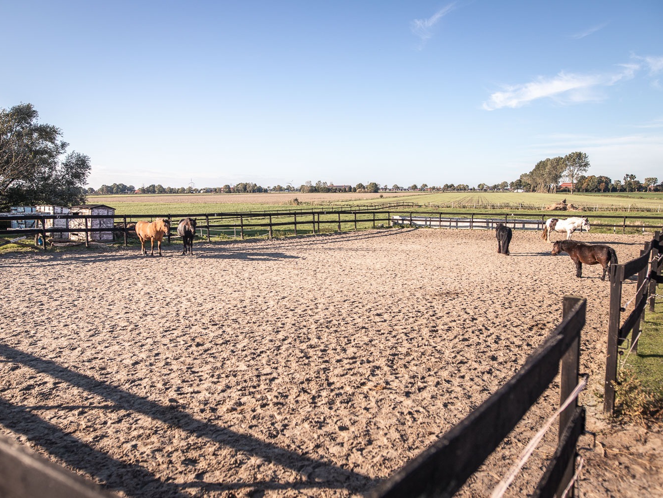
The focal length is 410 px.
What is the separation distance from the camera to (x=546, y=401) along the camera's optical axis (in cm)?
391

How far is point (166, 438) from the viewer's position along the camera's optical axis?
3175mm

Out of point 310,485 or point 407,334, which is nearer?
point 310,485

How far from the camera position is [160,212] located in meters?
46.1

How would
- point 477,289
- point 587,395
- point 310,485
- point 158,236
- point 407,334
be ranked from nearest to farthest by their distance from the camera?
point 310,485 → point 587,395 → point 407,334 → point 477,289 → point 158,236

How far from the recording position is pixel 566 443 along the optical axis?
1803mm

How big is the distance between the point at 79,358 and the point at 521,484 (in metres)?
4.68

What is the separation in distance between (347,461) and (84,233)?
55.5 ft

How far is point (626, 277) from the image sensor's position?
10.5ft

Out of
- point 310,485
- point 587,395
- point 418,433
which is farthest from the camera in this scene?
point 587,395

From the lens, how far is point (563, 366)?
192 centimetres

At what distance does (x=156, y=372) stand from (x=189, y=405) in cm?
92

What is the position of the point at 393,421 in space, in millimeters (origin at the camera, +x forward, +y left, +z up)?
(3488, -525, -1465)

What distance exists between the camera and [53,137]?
76.6ft

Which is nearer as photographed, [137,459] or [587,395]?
[137,459]

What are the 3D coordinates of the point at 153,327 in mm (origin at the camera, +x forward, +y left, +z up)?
(5886, 2609, -1151)

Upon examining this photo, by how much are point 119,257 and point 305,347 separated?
9952 millimetres

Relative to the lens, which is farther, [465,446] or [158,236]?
[158,236]

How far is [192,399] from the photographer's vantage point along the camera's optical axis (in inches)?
149

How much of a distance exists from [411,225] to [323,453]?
21837 mm

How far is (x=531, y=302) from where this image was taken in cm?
755

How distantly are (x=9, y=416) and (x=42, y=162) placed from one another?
23.9m

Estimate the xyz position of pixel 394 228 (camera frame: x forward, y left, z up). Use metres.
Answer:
(23.46, -3.59, 1.15)
